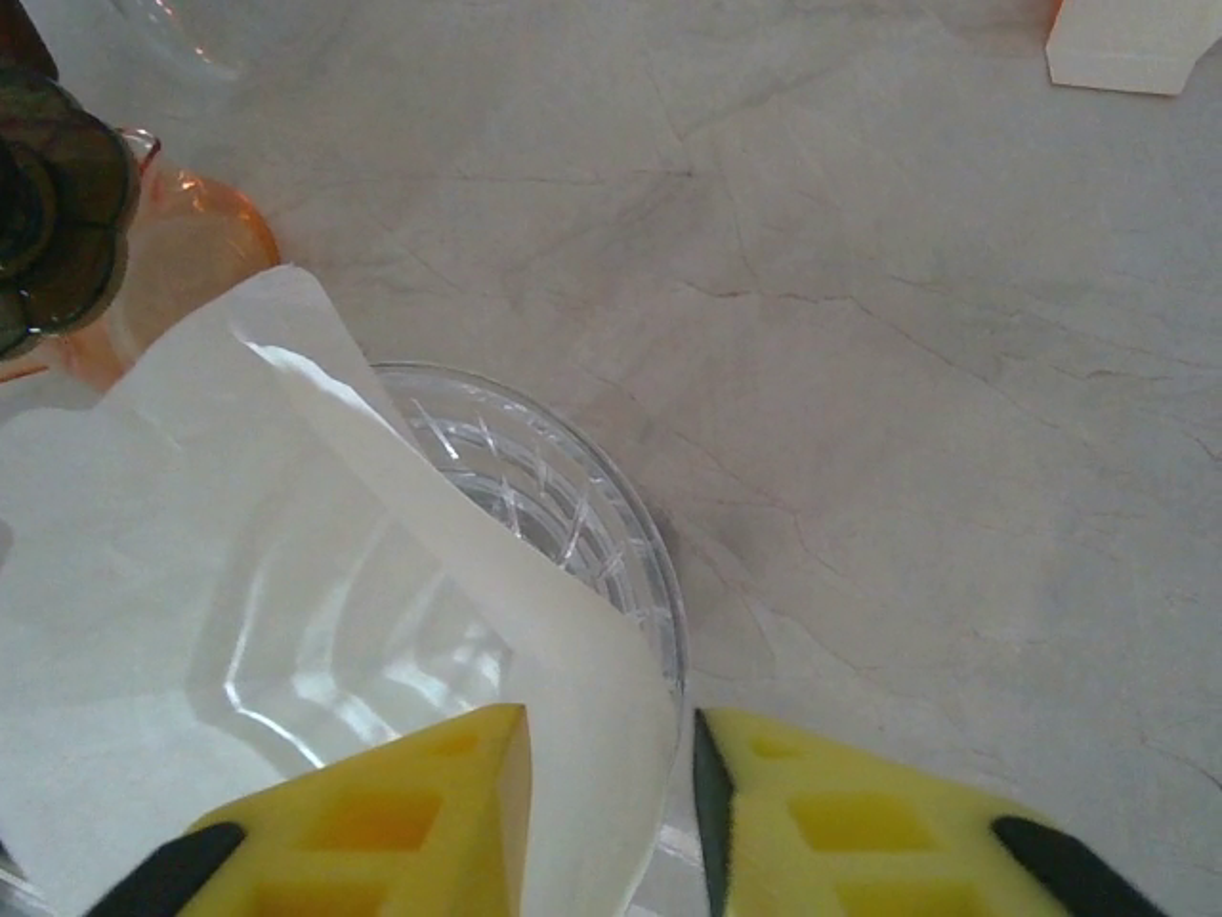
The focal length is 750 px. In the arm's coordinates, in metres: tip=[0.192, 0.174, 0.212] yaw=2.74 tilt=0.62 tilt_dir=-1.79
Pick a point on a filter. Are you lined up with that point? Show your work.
Filter: pixel (193, 497)
Spot straight below the gripper: (679, 627)
Error right in the image ≈ -0.077 m
Error up in the image ≈ 0.035 m
Image right, in the arm's axes = (cos(yaw), sin(yaw)) = (cos(2.74), sin(2.74)) = (-0.920, 0.391)
Image up, in the arm's axes = (-sin(yaw), cos(yaw)) = (-0.391, -0.920)
Move = error right × image right + error up × image up = -0.077 × (-0.920, 0.391) + 0.035 × (-0.391, -0.920) = (0.057, -0.062) m
New position = tip + move = (0.192, 0.174) + (0.057, -0.062) = (0.249, 0.112) m
Distance to move = √(0.057² + (-0.062)²) = 0.084 m
Lined up (within 0.02 m)? 0.084 ≥ 0.02, so no
